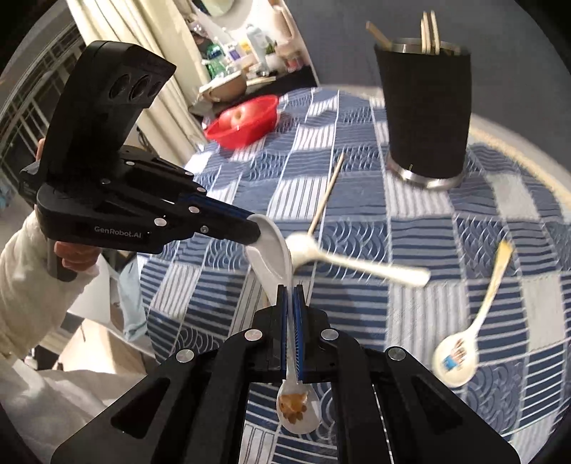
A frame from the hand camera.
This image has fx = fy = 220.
<question>Judging by depth only, is the apple at (x=242, y=112) nearer to the viewer than the spot at pixel (x=254, y=366)? (Y/N)</question>
<answer>N</answer>
<question>Compare the spot at pixel (x=321, y=353) with the spot at pixel (x=302, y=314): which one is closer to the camera?</question>
<answer>The spot at pixel (x=321, y=353) is closer to the camera.</answer>
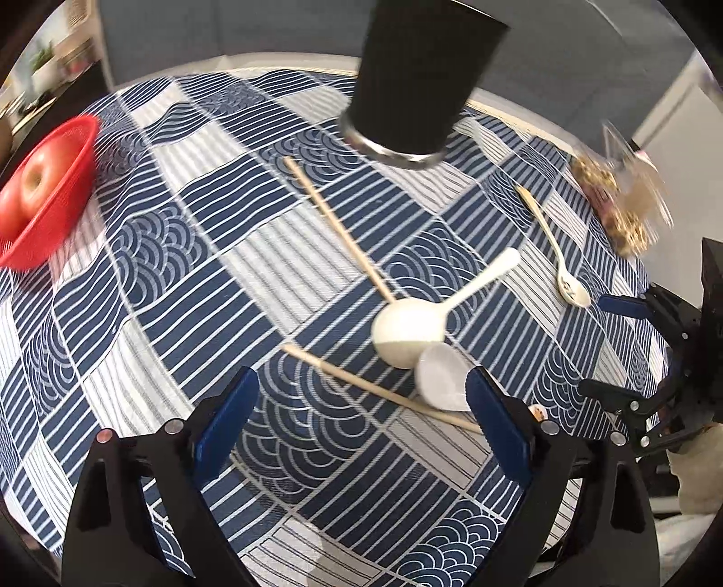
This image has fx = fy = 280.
<question>Judging by depth only, is the spot at pixel (x=311, y=471) nearer to the viewer than the spot at pixel (x=357, y=362)? (Y/N)</question>
<answer>Y</answer>
<question>Compare the spot at pixel (x=458, y=107) with the spot at pixel (x=339, y=70): which one is closer to the camera?</question>
<answer>The spot at pixel (x=458, y=107) is closer to the camera.</answer>
